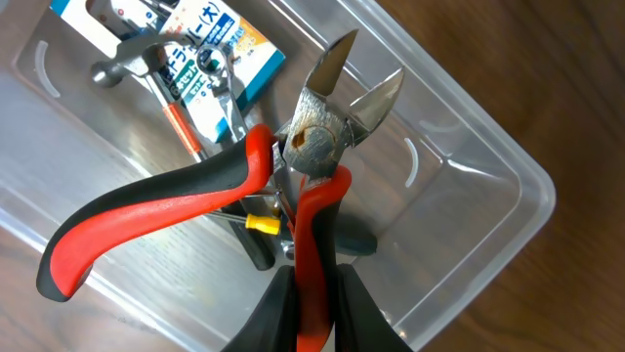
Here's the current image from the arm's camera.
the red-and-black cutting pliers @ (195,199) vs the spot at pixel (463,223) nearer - the red-and-black cutting pliers @ (195,199)
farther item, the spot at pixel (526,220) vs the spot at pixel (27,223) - the spot at pixel (27,223)
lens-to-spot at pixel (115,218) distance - 83 mm
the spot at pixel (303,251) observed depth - 83 mm
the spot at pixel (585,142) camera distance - 245 mm
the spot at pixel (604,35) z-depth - 229 mm
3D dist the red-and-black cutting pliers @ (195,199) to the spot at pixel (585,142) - 296 mm
